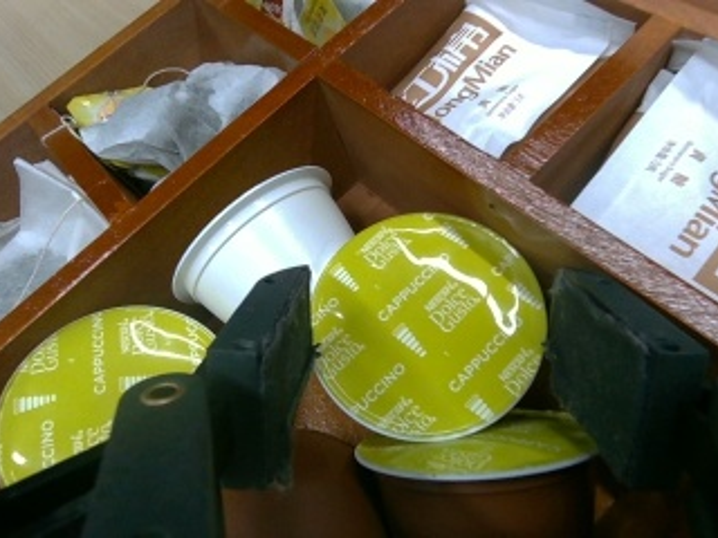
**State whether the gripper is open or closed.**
The gripper is open, with its two jaws spread apart.

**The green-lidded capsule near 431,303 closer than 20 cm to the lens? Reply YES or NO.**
YES

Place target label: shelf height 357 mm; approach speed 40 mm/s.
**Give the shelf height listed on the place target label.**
The shelf height is 357 mm.

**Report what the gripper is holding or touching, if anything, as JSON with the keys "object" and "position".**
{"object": "green-lidded cappuccino capsule", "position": "between the jaws"}

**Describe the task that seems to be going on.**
The gripper seems to be picking up or placing a coffee capsule in a compartment of a wooden box.

